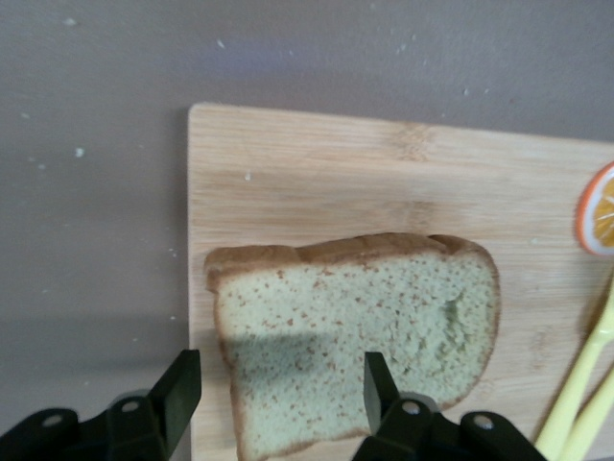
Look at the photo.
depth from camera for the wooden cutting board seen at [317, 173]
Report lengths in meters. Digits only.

0.166

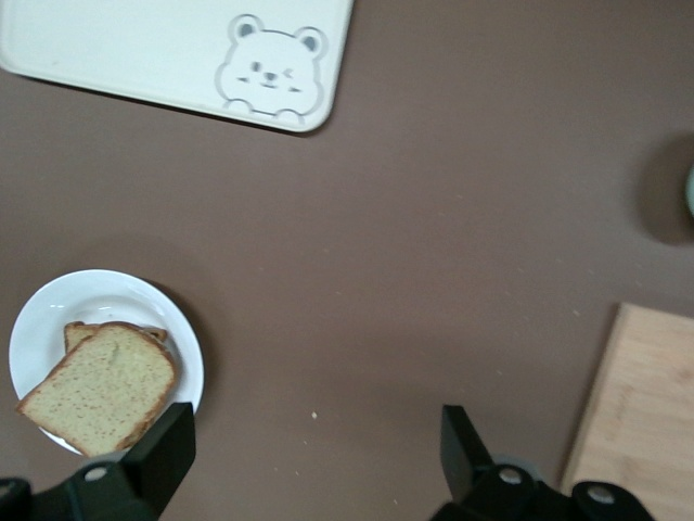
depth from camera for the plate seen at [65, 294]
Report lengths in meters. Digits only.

0.469

